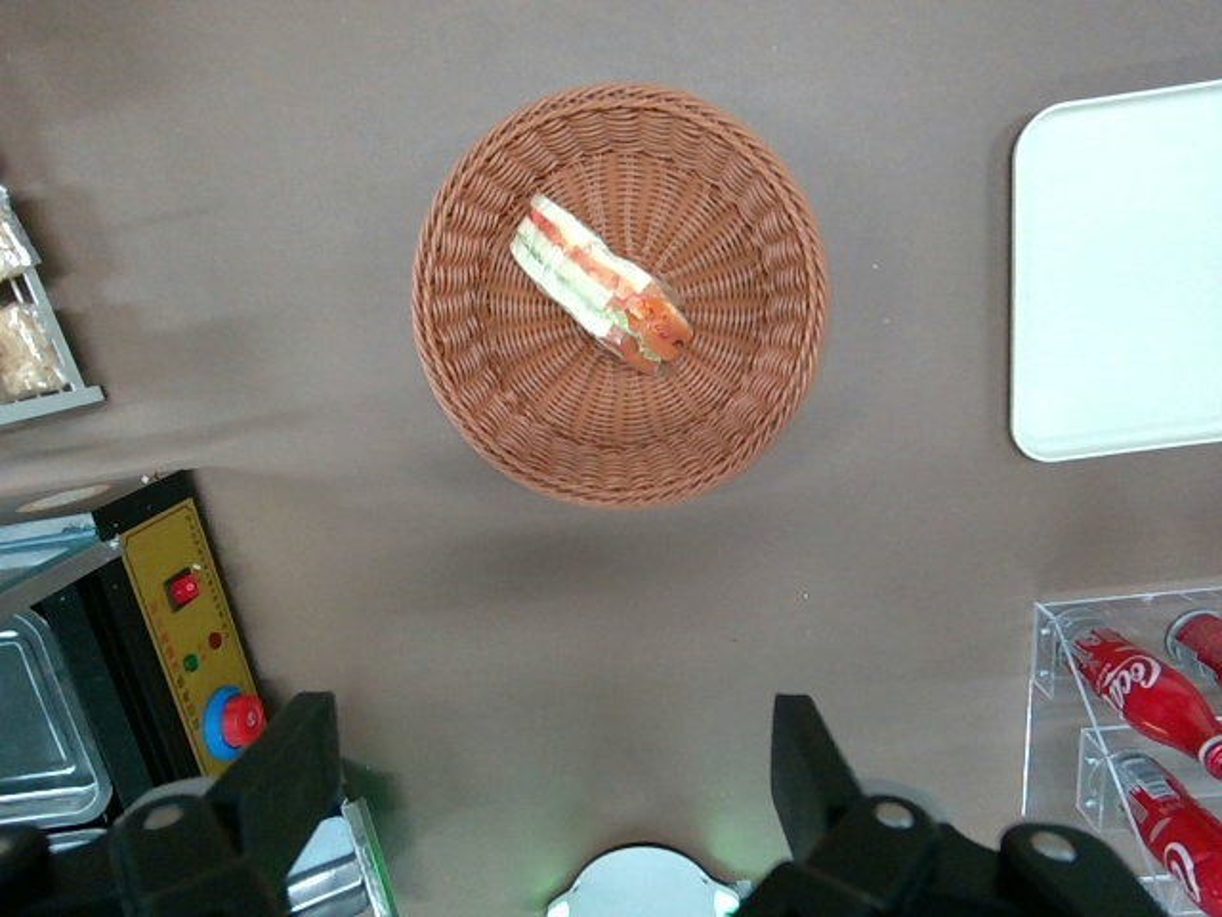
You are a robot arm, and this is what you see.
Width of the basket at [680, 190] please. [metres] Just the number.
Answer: 0.29
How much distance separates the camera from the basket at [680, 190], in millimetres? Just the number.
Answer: 540
